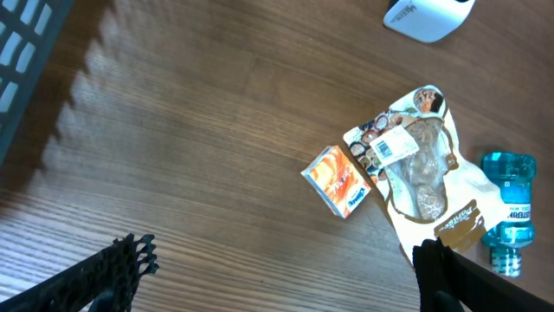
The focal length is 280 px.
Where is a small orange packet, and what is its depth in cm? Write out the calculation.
Location: (341, 185)
Edges: (316, 157), (356, 204)
Span in the image = √((356 - 316)² + (204 - 157)²) = 62 px
Actual span ≈ 7.5 cm
Depth = focal length · actual span / span in the image = 280 · 7.5 / 62 = 33.9 cm
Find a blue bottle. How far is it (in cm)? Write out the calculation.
Location: (508, 167)
Edges: (509, 152), (509, 276)
Span in the image = 276 - 152 = 124 px
Actual span ≈ 17.6 cm
Depth = focal length · actual span / span in the image = 280 · 17.6 / 124 = 39.7 cm
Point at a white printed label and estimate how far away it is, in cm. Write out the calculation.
Location: (395, 146)
Edges: (377, 156), (411, 136)
Span in the image = √((411 - 377)² + (156 - 136)²) = 39 px
Actual span ≈ 5.0 cm
Depth = focal length · actual span / span in the image = 280 · 5.0 / 39 = 35.9 cm
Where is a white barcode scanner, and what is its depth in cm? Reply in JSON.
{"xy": [426, 20], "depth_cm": 34.9}
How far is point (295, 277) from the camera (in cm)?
34.6
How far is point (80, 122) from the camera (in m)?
0.293
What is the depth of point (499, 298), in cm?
6.0
